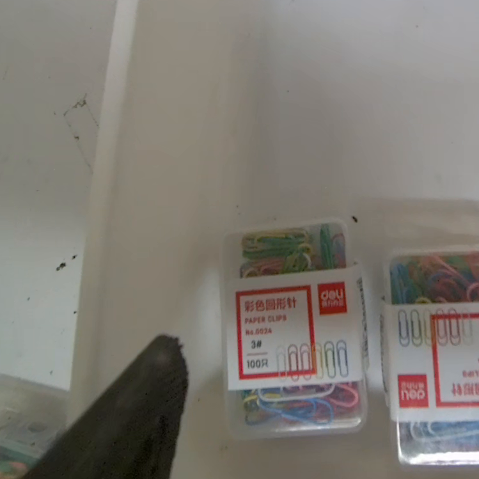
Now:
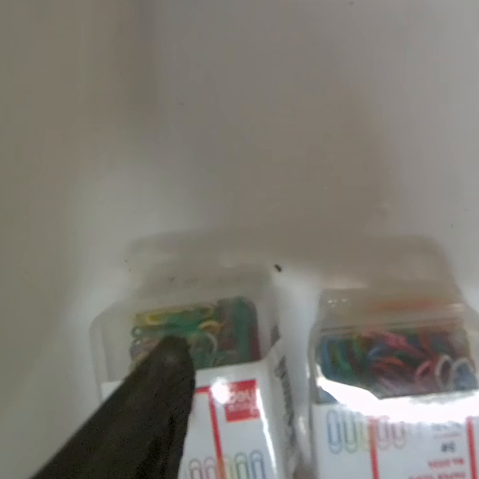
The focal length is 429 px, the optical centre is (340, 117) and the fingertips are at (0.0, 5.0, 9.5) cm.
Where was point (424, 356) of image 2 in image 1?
[472, 280]
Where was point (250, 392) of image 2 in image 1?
[339, 292]
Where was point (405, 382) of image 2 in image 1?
[458, 299]
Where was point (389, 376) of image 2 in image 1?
[445, 295]
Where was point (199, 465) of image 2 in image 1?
[296, 349]
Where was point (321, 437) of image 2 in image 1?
[393, 333]
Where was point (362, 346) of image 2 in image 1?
[424, 272]
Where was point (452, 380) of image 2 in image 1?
out of view
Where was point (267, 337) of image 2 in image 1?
[350, 256]
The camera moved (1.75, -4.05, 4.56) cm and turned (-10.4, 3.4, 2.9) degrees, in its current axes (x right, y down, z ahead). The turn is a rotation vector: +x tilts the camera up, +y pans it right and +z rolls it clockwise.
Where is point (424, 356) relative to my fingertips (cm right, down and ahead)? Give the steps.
In image 1: (472, 280)
Lens distortion: small
With the camera's turn undone = (472, 280) rotated by (10.4, -3.4, -2.9) degrees = (445, 188)
Disparity in y = 188 - 356 = -168 px
Pixels from centre = 188 - 117 = 71 px
Depth = (focal length · move down - pixels from centre · move ahead) / disparity = (429 · (-4.05) - 71 · 4.56) / (-168) = (-1737.45 - 323.76) / (-168) = -2061.21 / (-168) = 12.3 cm
Right of the camera ≈ 2.4 cm
Down from the camera ≈ 6.4 cm
From the fingertips = (right, down, depth) - fingertips = (2.4, 6.4, 12.3) - (0.0, 5.0, 9.5) = (2.4, 1.4, 2.8) cm
Between the fingers? no
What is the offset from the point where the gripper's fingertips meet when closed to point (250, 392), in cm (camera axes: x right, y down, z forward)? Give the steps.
In image 1: (339, 292)
Lens distortion: small
With the camera's turn undone = (339, 292) rotated by (10.4, -3.4, -2.9) degrees = (321, 207)
Disparity in y = 207 - 392 = -185 px
Pixels from centre = 207 - 117 = 90 px
Depth = (focal length · move down - pixels from centre · move ahead) / disparity = (429 · (-4.05) - 90 · 4.56) / (-185) = (-1737.45 - 410.4) / (-185) = -2147.85 / (-185) = 11.6 cm
Right of the camera ≈ -2.4 cm
Down from the camera ≈ 7.0 cm
From the fingertips = (right, down, depth) - fingertips = (-2.4, 7.0, 11.6) - (0.0, 5.0, 9.5) = (-2.4, 2.0, 2.1) cm
Between the fingers? no
